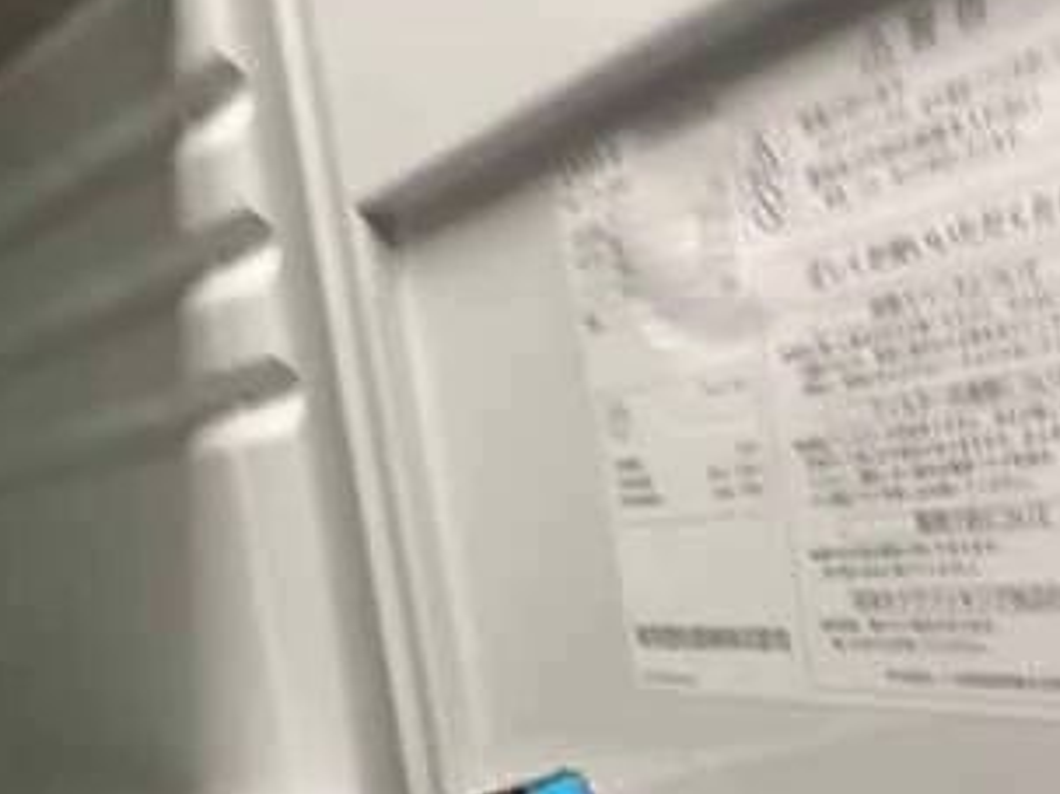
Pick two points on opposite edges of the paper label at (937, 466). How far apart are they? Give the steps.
Physical span ≈ 12.5 cm
Endpoints: (867, 22), (975, 706)
Span in pixels = sqrt((975 - 867)^2 + (706 - 22)^2) = 692 px
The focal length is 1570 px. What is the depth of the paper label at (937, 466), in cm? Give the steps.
Depth = focal length * physical span / span in pixels = 1570 * 12.5 / 692 = 28.4 cm
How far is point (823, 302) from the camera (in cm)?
30.8
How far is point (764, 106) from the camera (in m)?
0.312
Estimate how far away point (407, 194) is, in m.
0.438
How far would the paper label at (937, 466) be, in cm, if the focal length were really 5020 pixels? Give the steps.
Depth = focal length * physical span / span in pixels = 5020 * 12.5 / 692 = 90.7 cm
